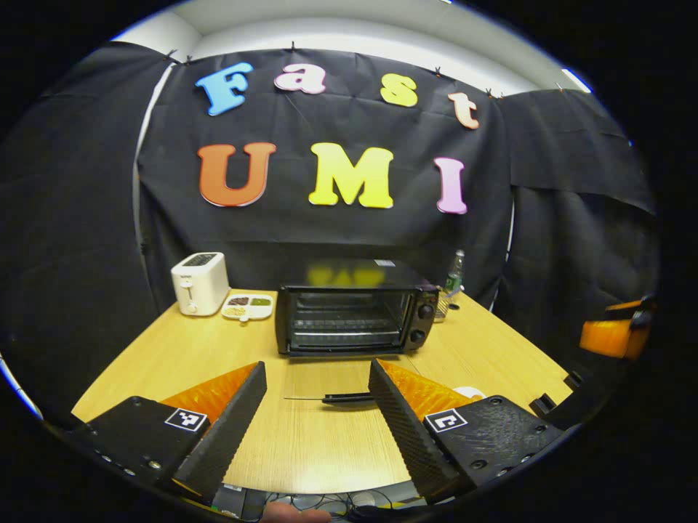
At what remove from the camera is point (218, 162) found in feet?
2.30

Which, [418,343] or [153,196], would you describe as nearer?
[418,343]

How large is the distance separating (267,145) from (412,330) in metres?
0.85

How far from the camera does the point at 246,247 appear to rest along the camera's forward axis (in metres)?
0.80

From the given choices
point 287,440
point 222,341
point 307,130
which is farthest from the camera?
point 307,130

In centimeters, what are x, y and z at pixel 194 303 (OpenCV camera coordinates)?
(-41.4, 12.8, 51.7)

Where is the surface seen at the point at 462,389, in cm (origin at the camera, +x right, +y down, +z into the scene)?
(24.2, 29.2, 36.6)

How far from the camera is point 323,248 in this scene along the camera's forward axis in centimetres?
87.1

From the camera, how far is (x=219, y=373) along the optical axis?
360 mm

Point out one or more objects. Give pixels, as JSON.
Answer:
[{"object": "plate", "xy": [470, 392]}]

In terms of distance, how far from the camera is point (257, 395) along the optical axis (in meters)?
0.11

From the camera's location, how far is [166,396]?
0.25 m

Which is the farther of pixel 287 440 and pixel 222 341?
pixel 222 341

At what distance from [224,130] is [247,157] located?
178mm

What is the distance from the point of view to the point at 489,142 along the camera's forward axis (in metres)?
0.89

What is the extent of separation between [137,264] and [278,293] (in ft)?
2.29

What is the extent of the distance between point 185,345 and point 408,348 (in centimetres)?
52.1

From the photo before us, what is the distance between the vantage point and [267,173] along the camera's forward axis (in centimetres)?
77.7
